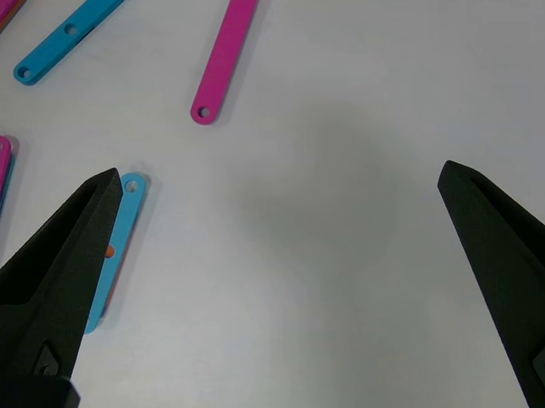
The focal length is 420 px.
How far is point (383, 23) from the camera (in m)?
0.34
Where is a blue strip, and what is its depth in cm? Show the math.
Location: (134, 184)
Edges: (102, 313), (136, 174)
Size in pixels = √((136 − 102)² + (313 − 174)²) = 143 px
Actual size ≈ 10.5 cm
Distance = focal length × actual size / size in pixels = 420 × 10.5 / 143 = 30.8 cm
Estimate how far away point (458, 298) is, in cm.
30.1
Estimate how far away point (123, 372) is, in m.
0.29
